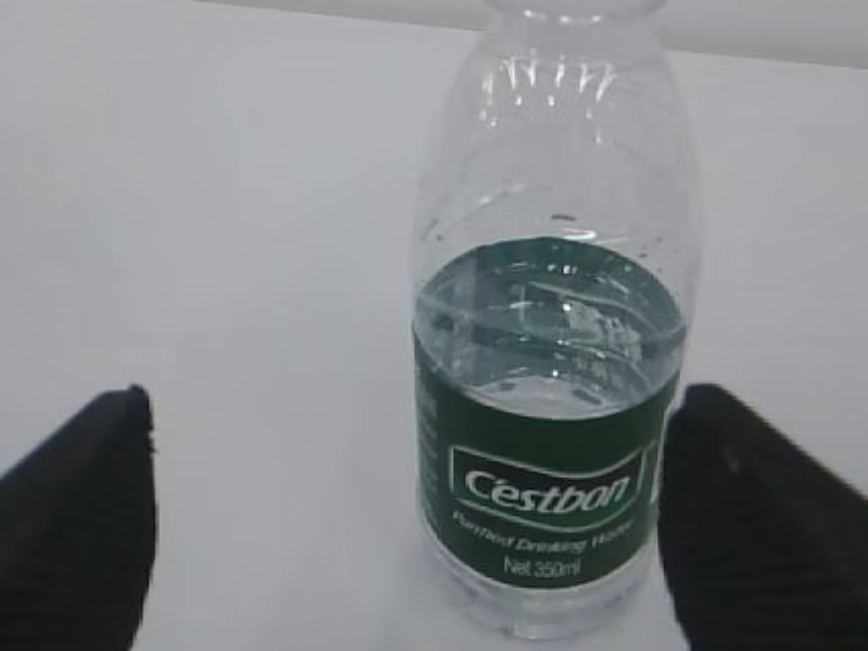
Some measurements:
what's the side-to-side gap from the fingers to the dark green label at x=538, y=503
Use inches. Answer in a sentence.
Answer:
To line the gripper up with the dark green label at x=538, y=503, it needs to move 1.2 inches right.
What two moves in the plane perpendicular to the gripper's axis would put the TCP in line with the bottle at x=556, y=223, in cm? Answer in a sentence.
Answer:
The alignment correction needed for the bottle at x=556, y=223 in the gripper's own frame is 3.8 centimeters right and 2.4 centimeters down.
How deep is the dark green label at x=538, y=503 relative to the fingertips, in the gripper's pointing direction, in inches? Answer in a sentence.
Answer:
Depth-wise, along the approach, the dark green label at x=538, y=503 lies in front of the fingers by 2.6 inches.
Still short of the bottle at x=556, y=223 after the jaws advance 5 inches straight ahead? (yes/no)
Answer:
No.
